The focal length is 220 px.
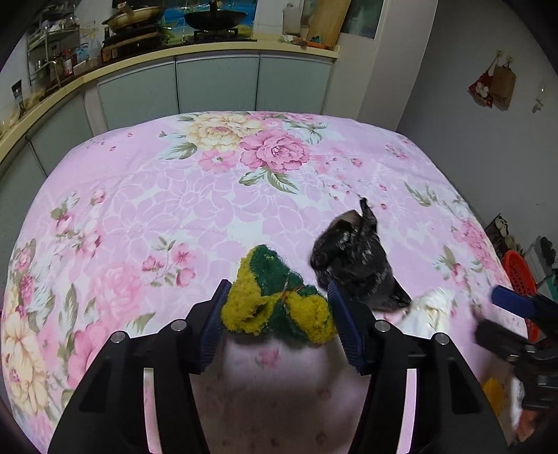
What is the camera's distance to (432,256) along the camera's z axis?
17.5cm

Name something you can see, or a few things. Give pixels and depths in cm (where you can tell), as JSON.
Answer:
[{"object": "white tissue", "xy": [436, 307], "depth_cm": 12.1}, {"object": "pink floral cloth", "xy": [209, 210], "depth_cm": 17.2}, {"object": "crumpled yellow-and-green scrubber", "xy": [276, 307], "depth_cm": 9.5}, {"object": "kitchen counter", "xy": [209, 46]}, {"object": "crumpled black plastic bag", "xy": [356, 258], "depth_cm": 11.7}]

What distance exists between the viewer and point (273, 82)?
824mm

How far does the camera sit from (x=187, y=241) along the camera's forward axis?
0.153 metres

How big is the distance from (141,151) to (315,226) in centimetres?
21.0

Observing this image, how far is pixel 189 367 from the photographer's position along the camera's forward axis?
6.0 centimetres

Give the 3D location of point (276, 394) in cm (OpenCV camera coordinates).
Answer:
(-0.1, 9.5, 10.0)

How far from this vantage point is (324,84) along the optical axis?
90.3cm

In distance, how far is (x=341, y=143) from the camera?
0.869ft

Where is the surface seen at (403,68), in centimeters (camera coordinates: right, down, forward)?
(56.7, -74.0, 63.1)

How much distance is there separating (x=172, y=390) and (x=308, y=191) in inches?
7.39

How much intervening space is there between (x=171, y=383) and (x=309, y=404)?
0.304ft

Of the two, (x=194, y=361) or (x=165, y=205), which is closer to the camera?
(x=194, y=361)

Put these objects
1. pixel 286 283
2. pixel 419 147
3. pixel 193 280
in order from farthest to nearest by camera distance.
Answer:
pixel 419 147 > pixel 193 280 > pixel 286 283

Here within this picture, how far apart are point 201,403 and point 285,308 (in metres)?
0.080

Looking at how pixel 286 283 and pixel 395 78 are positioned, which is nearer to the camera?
pixel 286 283

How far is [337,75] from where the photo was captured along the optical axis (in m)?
0.825

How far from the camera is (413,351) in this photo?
0.200 ft
